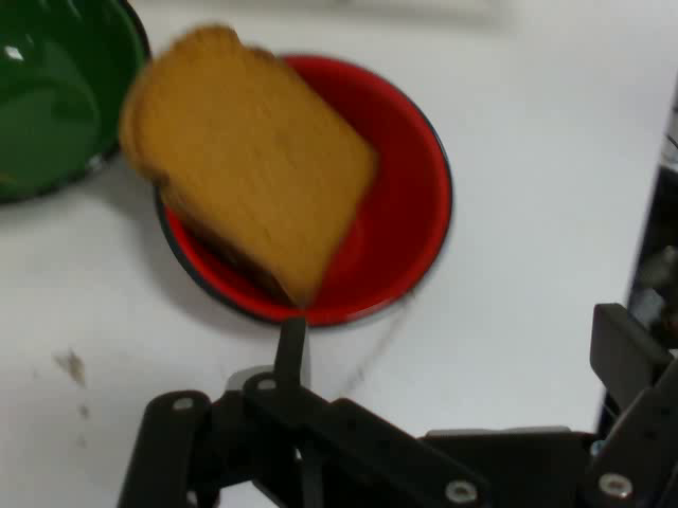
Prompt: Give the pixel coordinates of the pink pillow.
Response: No pink pillow visible

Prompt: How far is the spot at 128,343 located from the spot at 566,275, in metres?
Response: 0.266 m

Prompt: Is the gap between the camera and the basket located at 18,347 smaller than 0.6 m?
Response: Not found

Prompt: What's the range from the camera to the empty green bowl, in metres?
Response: 0.386 m

